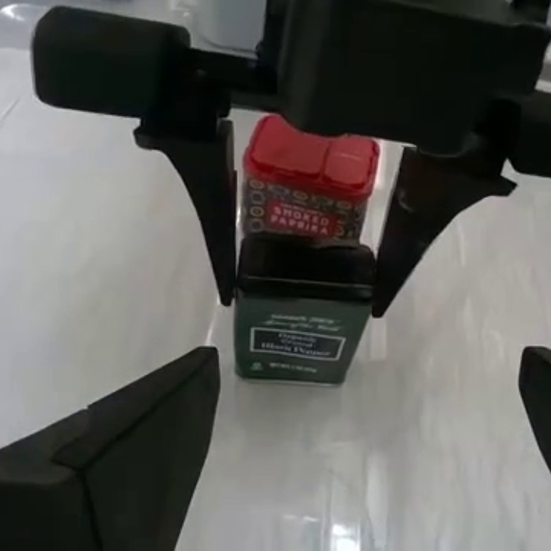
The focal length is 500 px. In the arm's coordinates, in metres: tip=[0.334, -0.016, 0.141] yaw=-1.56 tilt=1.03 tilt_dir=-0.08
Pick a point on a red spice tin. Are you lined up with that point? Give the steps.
Red spice tin: at (311, 170)
Going straight down, the gripper lands at: (302, 522)
Error right in the image ≈ -0.010 m
Error up in the image ≈ 0.134 m
Image right, in the arm's axes = (cos(yaw), sin(yaw)) = (cos(-1.56), sin(-1.56)) = (0.011, -1.000)
Image up, in the arm's axes = (-sin(yaw), cos(yaw)) = (1.000, 0.011)
Move = error right × image right + error up × image up = -0.010 × (0.011, -1.000) + 0.134 × (1.000, 0.011) = (0.134, 0.011) m
New position = tip + move = (0.334, -0.016) + (0.134, 0.011) = (0.468, -0.005) m
Length of the move = √(0.134² + 0.011²) = 0.134 m
Lined up (within 0.02 m)? 0.134 ≥ 0.02, so no
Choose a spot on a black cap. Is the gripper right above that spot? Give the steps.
Black cap: at (306, 264)
Going straight down, the gripper lands at: (302, 522)
Error right in the image ≈ -0.010 m
Error up in the image ≈ 0.076 m
Image right, in the arm's axes = (cos(yaw), sin(yaw)) = (cos(-1.56), sin(-1.56)) = (0.011, -1.000)
Image up, in the arm's axes = (-sin(yaw), cos(yaw)) = (1.000, 0.011)
Move = error right × image right + error up × image up = -0.010 × (0.011, -1.000) + 0.076 × (1.000, 0.011) = (0.076, 0.011) m
New position = tip + move = (0.334, -0.016) + (0.076, 0.011) = (0.410, -0.005) m
Length of the move = √(0.076² + 0.011²) = 0.077 m
Lined up (within 0.02 m)? 0.077 ≥ 0.02, so no
